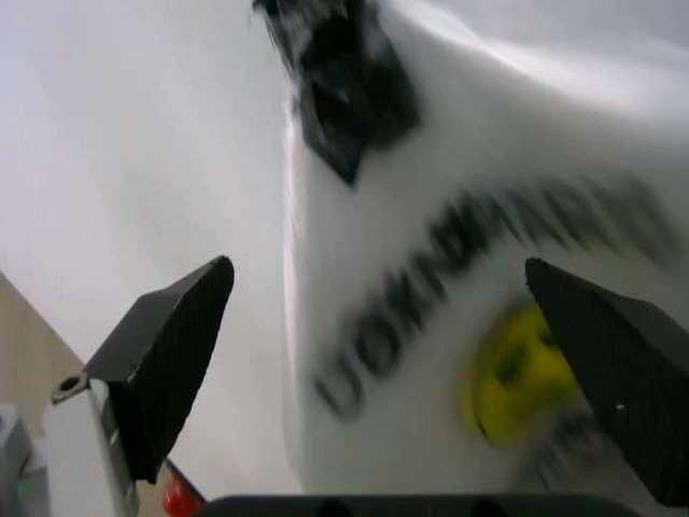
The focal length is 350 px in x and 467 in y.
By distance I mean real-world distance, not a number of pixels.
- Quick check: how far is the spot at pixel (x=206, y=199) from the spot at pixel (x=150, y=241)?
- I'd say 125 mm.
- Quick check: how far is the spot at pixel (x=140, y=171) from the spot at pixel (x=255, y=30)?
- I'd say 203 mm.
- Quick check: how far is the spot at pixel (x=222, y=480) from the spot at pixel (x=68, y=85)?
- I'd say 539 mm.
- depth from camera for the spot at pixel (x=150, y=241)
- Estimated at 415 mm.
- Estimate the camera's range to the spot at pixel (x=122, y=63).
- Close to 313 mm.
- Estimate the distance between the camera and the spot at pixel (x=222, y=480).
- The depth is 654 mm.
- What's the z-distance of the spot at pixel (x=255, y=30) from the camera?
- Roughly 243 mm from the viewpoint.
